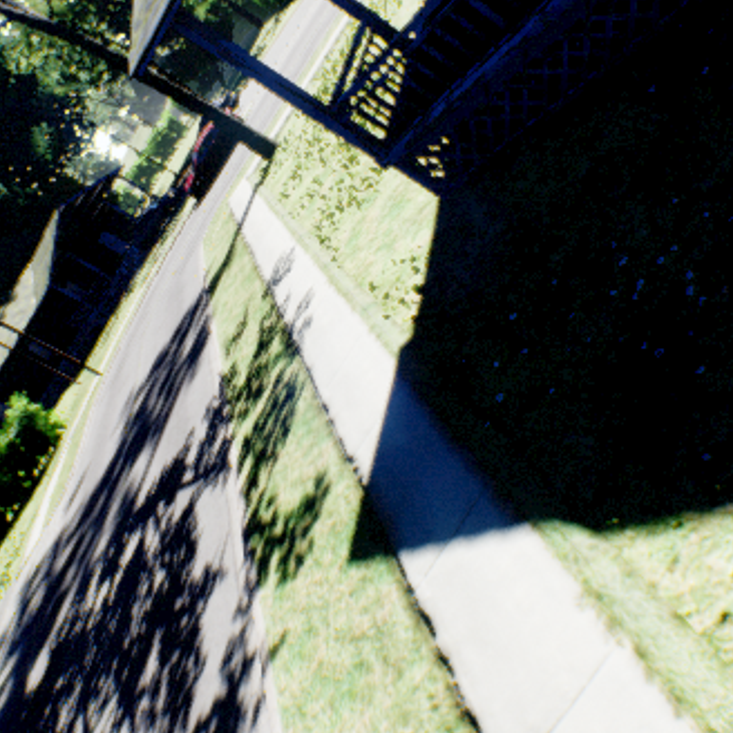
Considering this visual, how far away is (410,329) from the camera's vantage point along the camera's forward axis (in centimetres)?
901

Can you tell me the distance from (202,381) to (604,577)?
12.9 m

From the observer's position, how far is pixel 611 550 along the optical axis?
5145mm

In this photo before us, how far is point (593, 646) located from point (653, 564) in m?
0.62

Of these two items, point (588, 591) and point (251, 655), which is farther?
point (251, 655)

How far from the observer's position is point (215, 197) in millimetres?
31029

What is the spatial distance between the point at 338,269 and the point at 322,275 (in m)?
0.48

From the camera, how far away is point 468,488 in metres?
6.53

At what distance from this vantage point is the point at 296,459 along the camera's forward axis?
981 cm

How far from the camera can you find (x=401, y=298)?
9.54 metres

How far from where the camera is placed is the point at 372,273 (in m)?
10.9

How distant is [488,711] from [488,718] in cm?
4

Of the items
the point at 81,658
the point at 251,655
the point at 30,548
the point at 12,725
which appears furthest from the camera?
the point at 30,548

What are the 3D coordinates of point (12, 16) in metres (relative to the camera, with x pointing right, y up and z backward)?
(-10.85, 10.64, -19.39)

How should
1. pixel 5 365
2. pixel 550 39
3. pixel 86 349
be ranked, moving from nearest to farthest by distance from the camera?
pixel 550 39, pixel 5 365, pixel 86 349

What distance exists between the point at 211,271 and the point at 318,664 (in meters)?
16.6

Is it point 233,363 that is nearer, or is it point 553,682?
point 553,682

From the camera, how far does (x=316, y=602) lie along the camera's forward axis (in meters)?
7.74

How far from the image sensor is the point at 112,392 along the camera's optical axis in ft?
91.9

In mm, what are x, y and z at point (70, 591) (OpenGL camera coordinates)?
(-7097, -5209, -17413)

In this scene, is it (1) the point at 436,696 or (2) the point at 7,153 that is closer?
(1) the point at 436,696

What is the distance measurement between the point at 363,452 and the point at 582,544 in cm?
343

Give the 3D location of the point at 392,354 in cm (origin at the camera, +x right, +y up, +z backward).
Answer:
(27, 20, -886)
